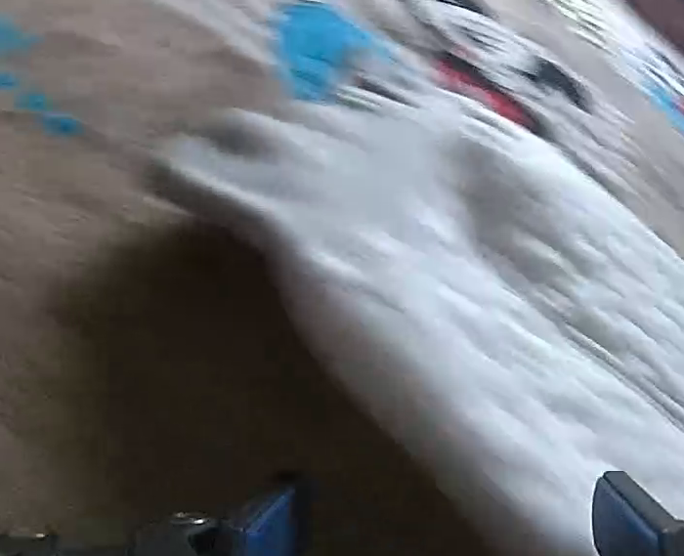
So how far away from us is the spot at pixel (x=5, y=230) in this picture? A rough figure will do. Its depth is about 7 inches.
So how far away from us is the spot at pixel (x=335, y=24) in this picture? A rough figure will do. Its depth is about 14 inches.
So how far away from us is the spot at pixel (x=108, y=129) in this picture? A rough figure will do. Its depth is about 9 inches.
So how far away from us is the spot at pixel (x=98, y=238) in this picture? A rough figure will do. Its depth is about 7 inches.
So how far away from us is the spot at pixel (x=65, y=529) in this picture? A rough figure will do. Its depth is about 5 inches.
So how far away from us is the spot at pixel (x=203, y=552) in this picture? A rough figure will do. Its depth is about 4 inches.
